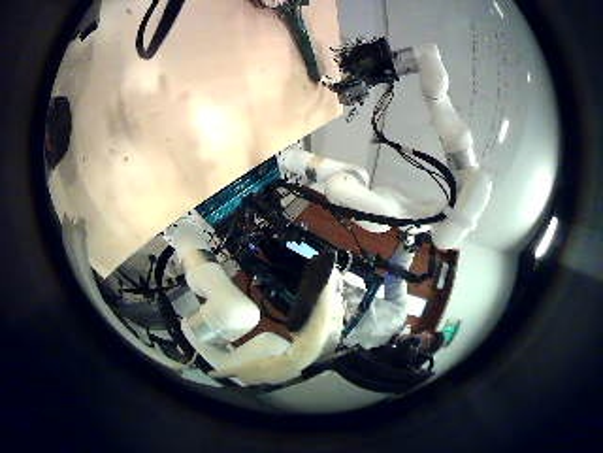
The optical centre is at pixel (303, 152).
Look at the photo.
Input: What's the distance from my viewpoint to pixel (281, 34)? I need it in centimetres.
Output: It's about 33.8cm away.
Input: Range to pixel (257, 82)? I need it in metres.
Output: 0.338m.
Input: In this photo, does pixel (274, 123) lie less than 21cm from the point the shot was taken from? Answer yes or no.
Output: No
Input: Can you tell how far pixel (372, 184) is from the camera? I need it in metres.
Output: I'd say 1.370m.
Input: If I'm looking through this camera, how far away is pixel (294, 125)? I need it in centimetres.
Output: Pixel (294, 125) sits about 49.5cm away.
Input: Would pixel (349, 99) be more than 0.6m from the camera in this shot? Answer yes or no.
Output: No
